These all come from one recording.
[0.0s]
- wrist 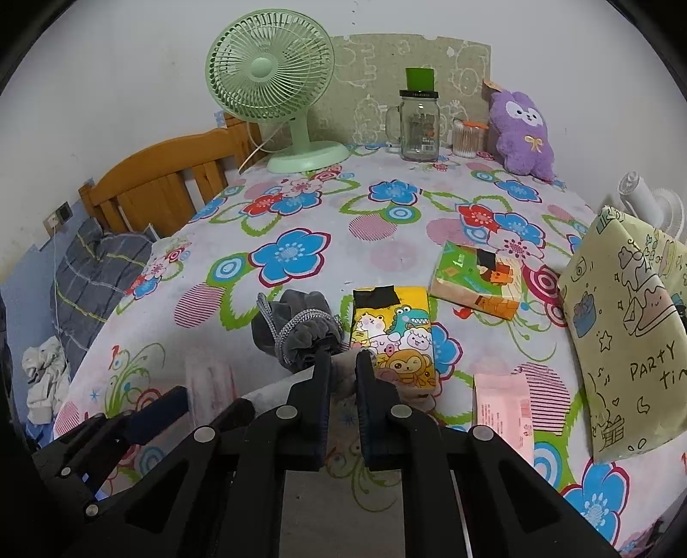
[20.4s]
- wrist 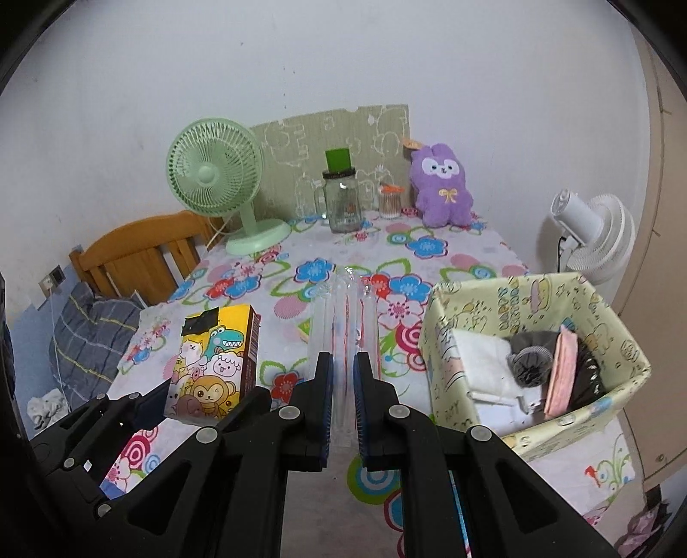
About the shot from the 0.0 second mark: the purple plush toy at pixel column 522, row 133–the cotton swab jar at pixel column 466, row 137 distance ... 0.125 metres
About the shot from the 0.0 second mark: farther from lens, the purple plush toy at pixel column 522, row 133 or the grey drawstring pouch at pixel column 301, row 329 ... the purple plush toy
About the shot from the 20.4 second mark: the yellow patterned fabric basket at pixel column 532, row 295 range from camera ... 0.228 metres
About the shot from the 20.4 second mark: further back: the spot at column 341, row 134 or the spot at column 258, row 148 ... the spot at column 341, row 134
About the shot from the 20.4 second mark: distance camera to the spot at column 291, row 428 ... 0.072 metres
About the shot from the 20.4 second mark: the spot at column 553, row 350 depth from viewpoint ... 0.187 metres
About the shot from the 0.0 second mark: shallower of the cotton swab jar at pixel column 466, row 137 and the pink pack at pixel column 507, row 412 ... the pink pack
